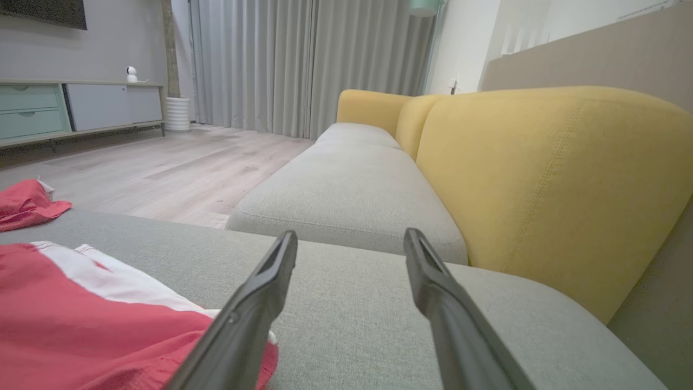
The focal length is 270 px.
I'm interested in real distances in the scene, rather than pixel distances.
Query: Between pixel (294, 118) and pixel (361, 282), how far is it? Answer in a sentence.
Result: I'd say 3.58 m.
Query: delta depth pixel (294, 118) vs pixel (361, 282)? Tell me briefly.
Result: Approximately 3.22 m.
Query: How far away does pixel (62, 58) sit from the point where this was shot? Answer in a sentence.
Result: I'd say 1.90 m.
